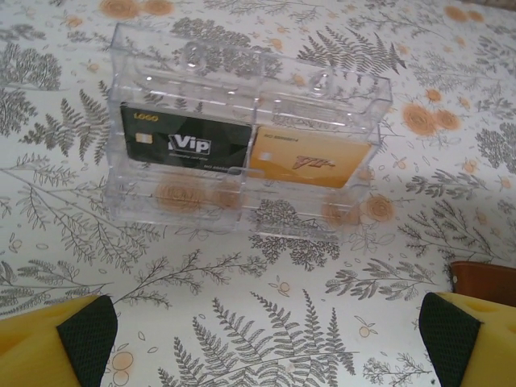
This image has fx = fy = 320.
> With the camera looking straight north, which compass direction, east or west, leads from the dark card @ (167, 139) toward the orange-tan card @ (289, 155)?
East.
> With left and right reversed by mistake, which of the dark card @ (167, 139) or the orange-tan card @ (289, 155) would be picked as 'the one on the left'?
The orange-tan card.
